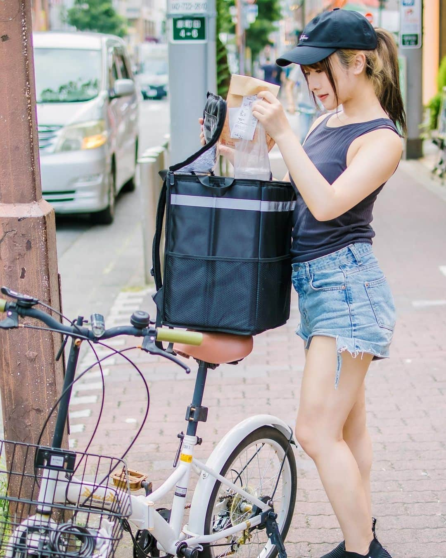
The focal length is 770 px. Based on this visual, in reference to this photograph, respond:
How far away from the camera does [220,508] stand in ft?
8.88

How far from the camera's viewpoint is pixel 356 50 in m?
2.36

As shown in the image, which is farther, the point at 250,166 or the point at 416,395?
the point at 416,395

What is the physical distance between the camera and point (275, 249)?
242 centimetres

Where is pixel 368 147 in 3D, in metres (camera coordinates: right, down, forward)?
(0.44, -0.40, 2.33)

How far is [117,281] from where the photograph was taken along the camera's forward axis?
7387 millimetres

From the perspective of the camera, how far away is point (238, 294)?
2.35 meters

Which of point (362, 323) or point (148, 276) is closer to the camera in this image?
point (362, 323)

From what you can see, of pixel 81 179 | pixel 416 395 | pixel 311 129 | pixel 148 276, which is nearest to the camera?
pixel 311 129

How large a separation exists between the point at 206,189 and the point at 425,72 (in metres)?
21.0

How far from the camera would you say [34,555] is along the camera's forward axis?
1813mm

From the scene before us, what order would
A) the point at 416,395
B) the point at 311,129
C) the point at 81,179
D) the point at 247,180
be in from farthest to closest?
the point at 81,179 → the point at 416,395 → the point at 311,129 → the point at 247,180

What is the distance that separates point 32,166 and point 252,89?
2.67 feet

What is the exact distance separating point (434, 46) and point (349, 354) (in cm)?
1983

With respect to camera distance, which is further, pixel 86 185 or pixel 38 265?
pixel 86 185

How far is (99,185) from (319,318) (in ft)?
22.3

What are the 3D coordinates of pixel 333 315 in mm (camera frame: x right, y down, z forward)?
(353, 117, 2453)

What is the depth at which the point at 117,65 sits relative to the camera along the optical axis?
10547mm

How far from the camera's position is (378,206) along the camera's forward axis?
10586 millimetres

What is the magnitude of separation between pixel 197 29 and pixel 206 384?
10.7ft

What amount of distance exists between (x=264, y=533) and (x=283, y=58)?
1.79m

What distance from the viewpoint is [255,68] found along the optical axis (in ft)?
188

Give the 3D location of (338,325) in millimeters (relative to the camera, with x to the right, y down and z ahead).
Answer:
(365, 147, 2441)
